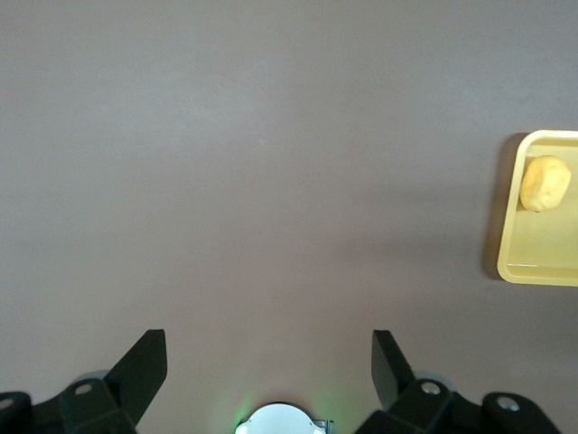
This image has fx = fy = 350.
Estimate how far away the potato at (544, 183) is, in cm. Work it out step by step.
Real size ≈ 9.2 cm
Edge pixels: (535, 211), (554, 156)
Size in pixels = √((554 − 535)² + (211 − 156)²) = 58 px
Depth = focal length × real size / size in pixels = 350 × 9.2 / 58 = 55.5 cm
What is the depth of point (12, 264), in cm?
68.7
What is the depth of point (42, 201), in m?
0.657
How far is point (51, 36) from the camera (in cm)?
59.5
